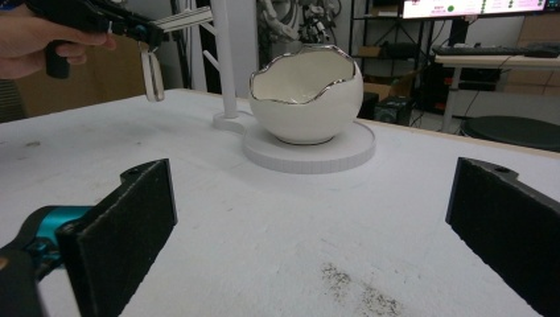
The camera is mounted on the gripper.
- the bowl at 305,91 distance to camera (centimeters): 39
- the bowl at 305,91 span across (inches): 5
